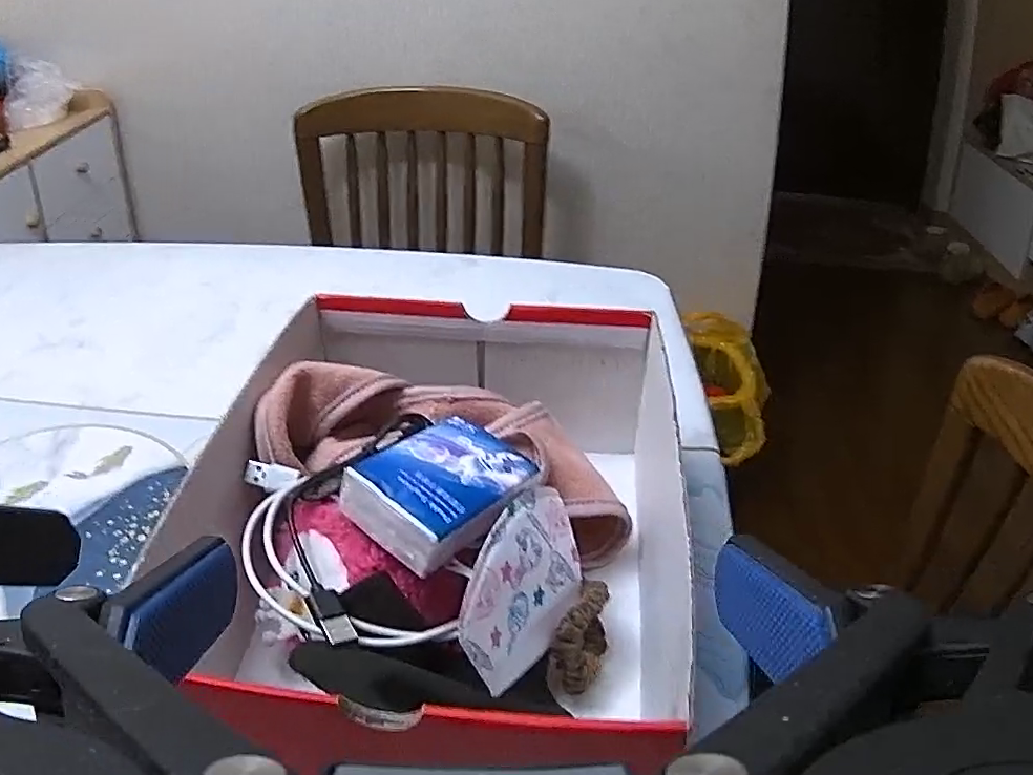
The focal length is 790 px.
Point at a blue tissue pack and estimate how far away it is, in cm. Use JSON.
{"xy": [441, 482], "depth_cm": 31.9}
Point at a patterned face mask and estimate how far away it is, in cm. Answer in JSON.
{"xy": [523, 597], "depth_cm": 31.5}
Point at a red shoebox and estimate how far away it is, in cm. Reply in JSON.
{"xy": [430, 724], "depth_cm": 23.2}
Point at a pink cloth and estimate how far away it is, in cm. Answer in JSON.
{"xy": [337, 411], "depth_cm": 39.6}
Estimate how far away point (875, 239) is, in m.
2.554
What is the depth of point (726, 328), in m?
1.505
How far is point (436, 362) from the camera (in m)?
0.477
